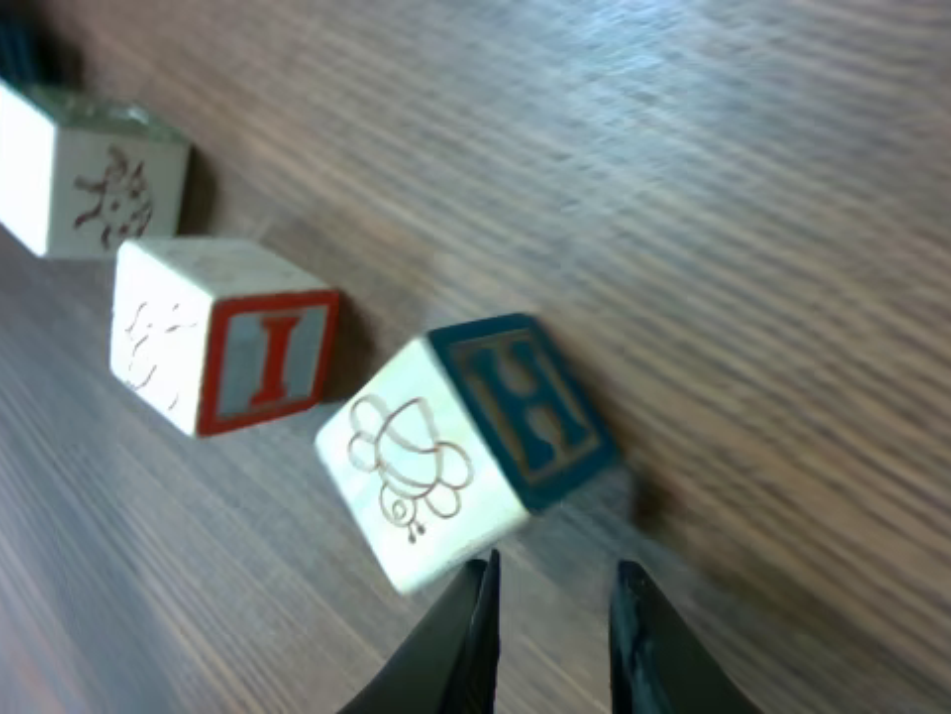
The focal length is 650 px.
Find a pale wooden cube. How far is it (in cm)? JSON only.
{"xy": [224, 316], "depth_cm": 11.5}
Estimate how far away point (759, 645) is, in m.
0.102
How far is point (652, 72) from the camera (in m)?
0.096
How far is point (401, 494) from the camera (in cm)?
9.6
